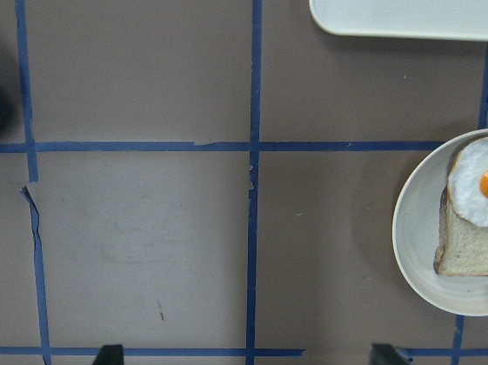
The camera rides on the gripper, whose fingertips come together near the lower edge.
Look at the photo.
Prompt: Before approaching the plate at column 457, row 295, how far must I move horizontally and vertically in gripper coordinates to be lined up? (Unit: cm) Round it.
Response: right by 26 centimeters and down by 7 centimeters

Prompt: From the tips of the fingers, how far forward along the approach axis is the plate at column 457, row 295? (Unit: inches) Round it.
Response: about 11 inches

